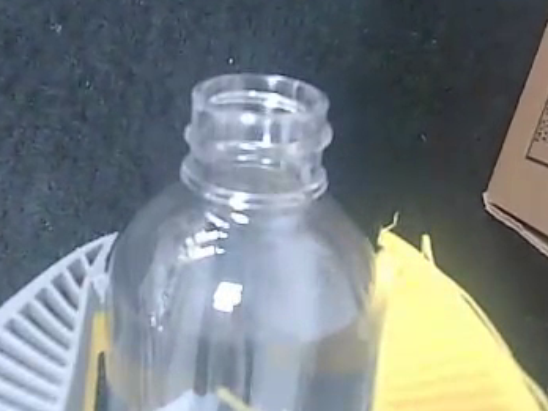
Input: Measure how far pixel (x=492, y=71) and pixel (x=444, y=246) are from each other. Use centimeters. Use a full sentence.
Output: From pixel (x=492, y=71) to pixel (x=444, y=246) it is 4.5 cm.
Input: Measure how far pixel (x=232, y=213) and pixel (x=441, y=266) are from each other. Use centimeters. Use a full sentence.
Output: From pixel (x=232, y=213) to pixel (x=441, y=266) it is 8.9 cm.
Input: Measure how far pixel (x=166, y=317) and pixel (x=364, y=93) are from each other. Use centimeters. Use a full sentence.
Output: From pixel (x=166, y=317) to pixel (x=364, y=93) it is 8.8 cm.
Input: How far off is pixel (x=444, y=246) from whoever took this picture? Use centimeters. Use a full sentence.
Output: Pixel (x=444, y=246) lies at roughly 18.5 cm from the camera.
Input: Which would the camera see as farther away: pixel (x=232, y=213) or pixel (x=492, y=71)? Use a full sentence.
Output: Looking at pixel (x=232, y=213) and pixel (x=492, y=71), the one further back is pixel (x=492, y=71).
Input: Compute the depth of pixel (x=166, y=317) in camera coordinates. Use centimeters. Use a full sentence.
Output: The camera is separated from pixel (x=166, y=317) by 10.9 cm.
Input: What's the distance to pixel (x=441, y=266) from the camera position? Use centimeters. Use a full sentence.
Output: The image puts pixel (x=441, y=266) at a depth of 18.6 cm.
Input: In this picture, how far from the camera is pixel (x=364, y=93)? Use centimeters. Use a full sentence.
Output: Relative to the camera, pixel (x=364, y=93) sits at a depth of 17.4 cm.
